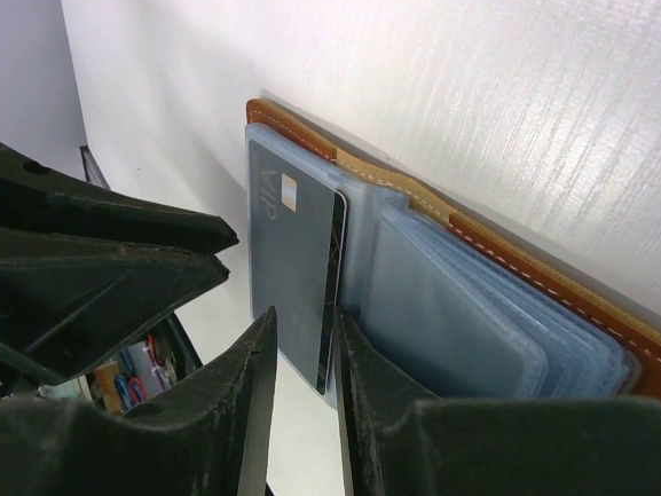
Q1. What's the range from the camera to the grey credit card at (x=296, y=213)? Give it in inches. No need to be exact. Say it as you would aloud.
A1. Six inches

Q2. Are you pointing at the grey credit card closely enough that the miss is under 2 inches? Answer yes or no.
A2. Yes

